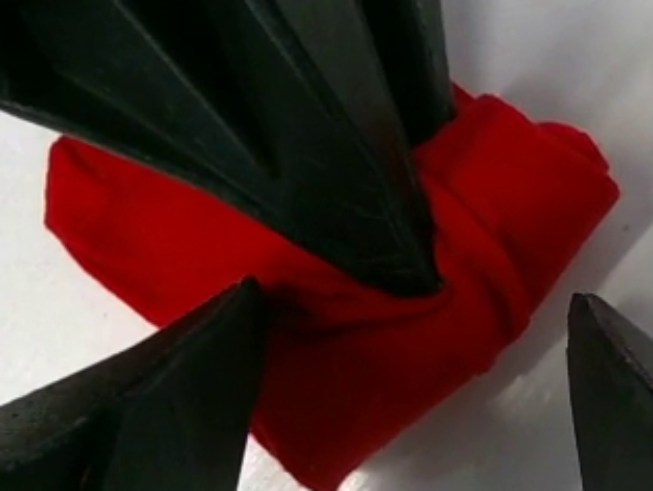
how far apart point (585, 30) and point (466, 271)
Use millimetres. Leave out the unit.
71
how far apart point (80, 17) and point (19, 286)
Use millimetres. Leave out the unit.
114
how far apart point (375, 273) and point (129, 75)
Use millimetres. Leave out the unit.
52
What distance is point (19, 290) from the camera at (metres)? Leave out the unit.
0.222
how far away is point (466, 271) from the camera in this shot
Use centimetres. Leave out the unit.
14.2
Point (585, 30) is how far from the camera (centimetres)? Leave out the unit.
17.5
